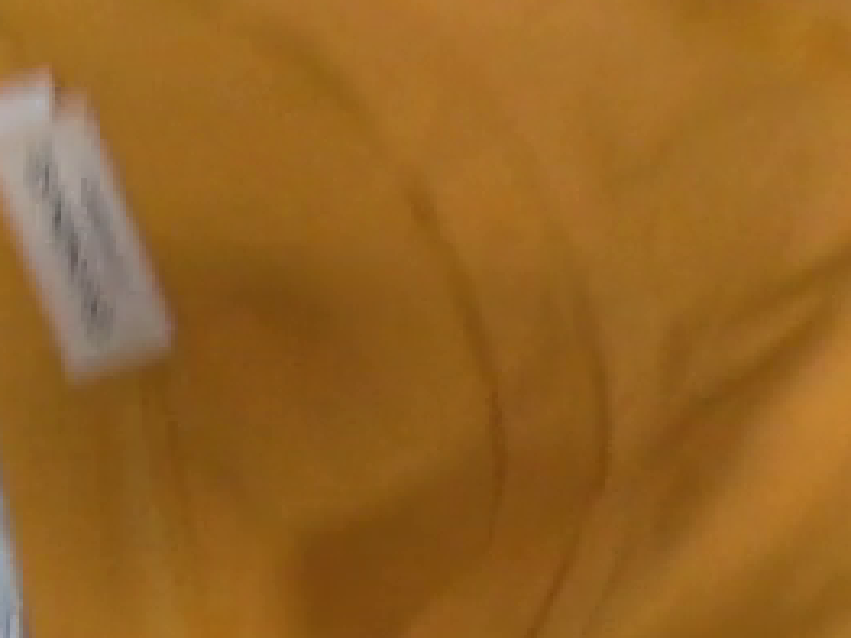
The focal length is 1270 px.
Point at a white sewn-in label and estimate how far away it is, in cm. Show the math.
Location: (43, 150)
Edges: (17, 83), (128, 367)
Apparent size = √((128 − 17)² + (367 − 83)²) = 305 px
Real size ≈ 4.9 cm
Distance = focal length × real size ÷ apparent size = 1270 × 4.9 ÷ 305 = 20.4 cm
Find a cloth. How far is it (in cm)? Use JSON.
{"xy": [613, 241], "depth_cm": 20.3}
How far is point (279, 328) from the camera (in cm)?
19.9
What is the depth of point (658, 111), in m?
0.21
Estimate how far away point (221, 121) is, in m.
0.20
